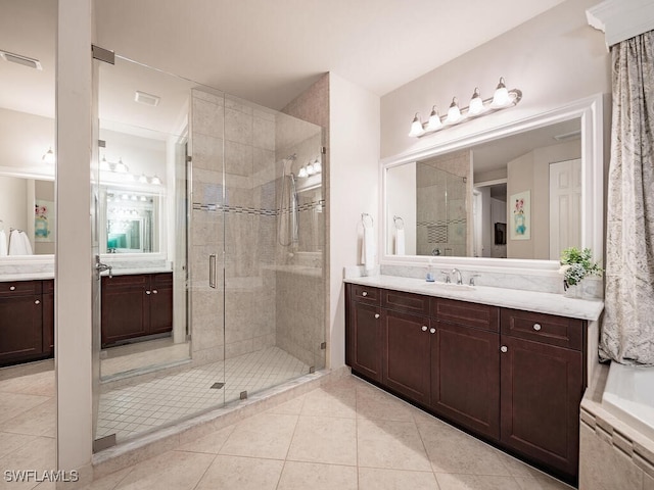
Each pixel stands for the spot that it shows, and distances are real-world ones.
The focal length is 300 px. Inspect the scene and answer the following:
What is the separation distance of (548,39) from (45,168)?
477 cm

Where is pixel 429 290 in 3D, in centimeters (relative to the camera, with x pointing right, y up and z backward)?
(72, -32, -207)

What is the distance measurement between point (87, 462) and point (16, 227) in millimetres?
2858

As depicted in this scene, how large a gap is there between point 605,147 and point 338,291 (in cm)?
209

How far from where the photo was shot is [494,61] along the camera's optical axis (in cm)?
222

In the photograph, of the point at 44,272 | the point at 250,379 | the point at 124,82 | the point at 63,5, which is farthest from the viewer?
the point at 44,272

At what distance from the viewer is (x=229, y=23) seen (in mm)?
2057

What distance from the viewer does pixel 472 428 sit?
1821 mm

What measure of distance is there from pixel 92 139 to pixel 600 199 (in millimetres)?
2878

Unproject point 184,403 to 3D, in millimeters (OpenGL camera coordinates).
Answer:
(-994, -1108, -2066)

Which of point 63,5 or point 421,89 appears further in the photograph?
point 421,89

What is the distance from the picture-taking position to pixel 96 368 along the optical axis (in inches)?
65.1

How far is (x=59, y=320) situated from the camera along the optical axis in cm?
141

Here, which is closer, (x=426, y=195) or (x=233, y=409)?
(x=233, y=409)

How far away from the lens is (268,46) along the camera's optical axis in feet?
7.55

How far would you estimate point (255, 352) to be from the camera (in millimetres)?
2648

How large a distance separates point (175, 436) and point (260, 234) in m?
1.50

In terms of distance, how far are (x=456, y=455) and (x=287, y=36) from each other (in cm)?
297

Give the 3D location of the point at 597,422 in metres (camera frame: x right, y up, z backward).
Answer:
(1.12, -0.74, -1.23)

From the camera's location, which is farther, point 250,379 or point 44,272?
point 44,272

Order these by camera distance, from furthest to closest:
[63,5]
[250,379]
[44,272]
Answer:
[44,272] > [250,379] > [63,5]

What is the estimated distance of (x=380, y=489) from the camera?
4.81 feet

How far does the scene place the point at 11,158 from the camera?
312 centimetres
